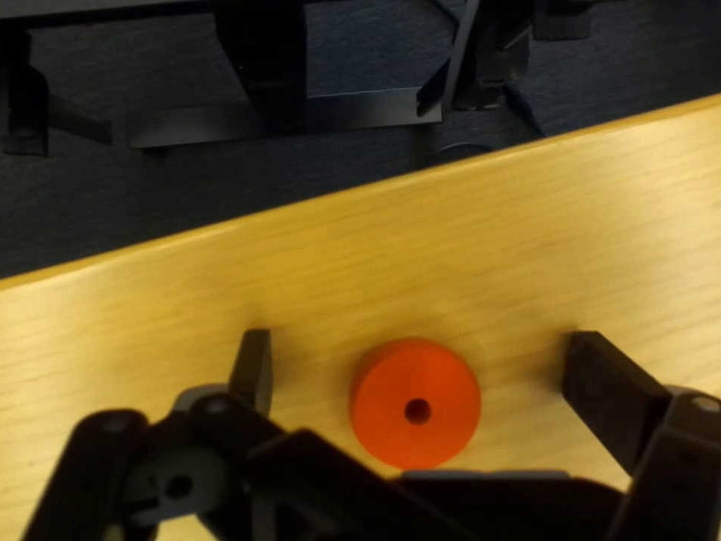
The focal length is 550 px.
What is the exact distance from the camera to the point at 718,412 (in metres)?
0.119

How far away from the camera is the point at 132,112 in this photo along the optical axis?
1.038 metres

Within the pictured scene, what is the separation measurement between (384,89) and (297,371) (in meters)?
1.033

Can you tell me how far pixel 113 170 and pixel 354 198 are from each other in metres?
1.096

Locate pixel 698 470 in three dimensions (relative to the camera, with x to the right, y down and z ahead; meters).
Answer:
(0.054, 0.032, 0.093)

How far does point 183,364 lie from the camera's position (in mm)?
156

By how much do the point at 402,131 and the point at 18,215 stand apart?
32.43 inches

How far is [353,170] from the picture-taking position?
1146mm

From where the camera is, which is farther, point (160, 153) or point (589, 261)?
point (160, 153)

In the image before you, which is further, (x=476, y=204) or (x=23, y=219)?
(x=23, y=219)

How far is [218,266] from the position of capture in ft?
0.506

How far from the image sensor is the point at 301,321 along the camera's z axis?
0.158 meters

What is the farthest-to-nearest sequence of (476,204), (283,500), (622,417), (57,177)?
(57,177)
(476,204)
(622,417)
(283,500)

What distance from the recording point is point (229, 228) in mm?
154

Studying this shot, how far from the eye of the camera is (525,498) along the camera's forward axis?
9.3 centimetres

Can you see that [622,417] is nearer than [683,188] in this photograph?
Yes

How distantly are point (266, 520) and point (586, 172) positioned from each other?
0.125 m

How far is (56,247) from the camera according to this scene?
1.125 metres

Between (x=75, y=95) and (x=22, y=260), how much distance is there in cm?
36.7

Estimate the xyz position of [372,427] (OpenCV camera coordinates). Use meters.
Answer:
(0.003, 0.044, 0.154)

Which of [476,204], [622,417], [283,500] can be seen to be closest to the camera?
[283,500]

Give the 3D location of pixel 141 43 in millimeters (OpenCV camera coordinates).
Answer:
(-440, -456, 1078)

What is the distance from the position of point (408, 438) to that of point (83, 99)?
3.816ft
